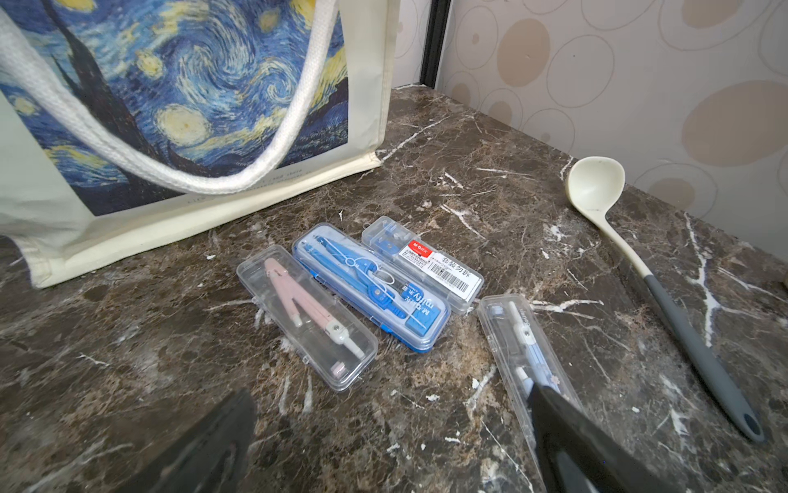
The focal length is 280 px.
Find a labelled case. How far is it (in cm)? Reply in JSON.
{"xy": [452, 279], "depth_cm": 25.2}
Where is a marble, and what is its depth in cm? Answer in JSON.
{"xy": [129, 346], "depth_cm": 20.5}
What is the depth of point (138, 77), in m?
0.167
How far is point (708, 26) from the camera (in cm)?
36.4
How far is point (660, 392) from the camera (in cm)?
22.0
